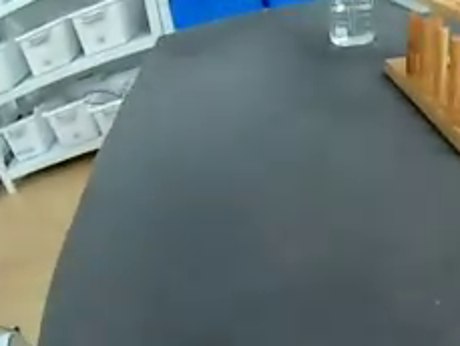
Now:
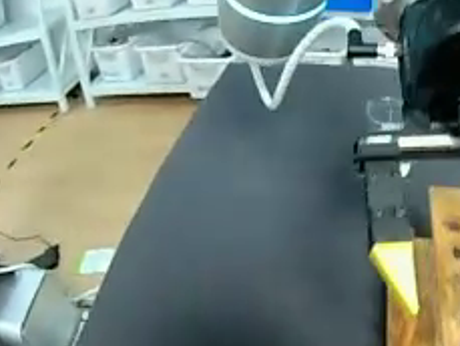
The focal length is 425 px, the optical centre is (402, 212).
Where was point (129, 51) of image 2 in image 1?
[38, 120]
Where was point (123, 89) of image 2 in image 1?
[40, 163]
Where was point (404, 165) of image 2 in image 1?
[372, 27]
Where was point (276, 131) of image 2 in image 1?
[232, 49]
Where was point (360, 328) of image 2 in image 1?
[397, 118]
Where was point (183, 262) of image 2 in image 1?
[179, 136]
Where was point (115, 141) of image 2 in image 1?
[46, 213]
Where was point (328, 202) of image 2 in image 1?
[311, 66]
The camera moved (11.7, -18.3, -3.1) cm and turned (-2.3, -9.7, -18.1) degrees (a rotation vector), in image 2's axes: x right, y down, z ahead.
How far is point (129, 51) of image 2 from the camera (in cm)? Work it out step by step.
In image 1: (38, 120)
Lens distortion: too large to triangulate
Depth ≈ 180.7 cm
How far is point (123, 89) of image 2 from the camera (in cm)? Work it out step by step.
In image 1: (40, 163)
Lens distortion: too large to triangulate
Depth ≈ 191.9 cm
